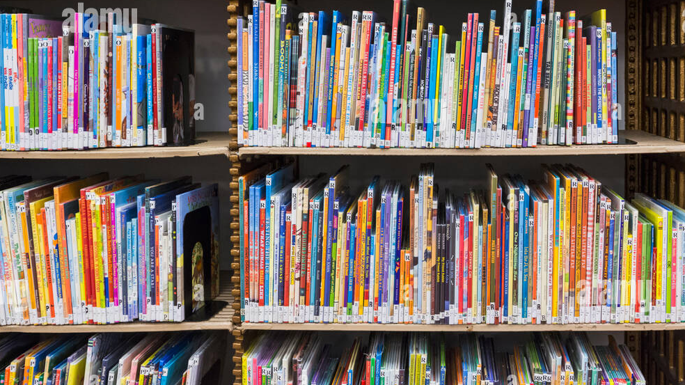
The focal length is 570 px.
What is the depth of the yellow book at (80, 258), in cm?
150.3
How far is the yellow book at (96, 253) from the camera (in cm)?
149.3
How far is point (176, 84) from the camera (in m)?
1.56
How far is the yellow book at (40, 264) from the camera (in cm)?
149.9
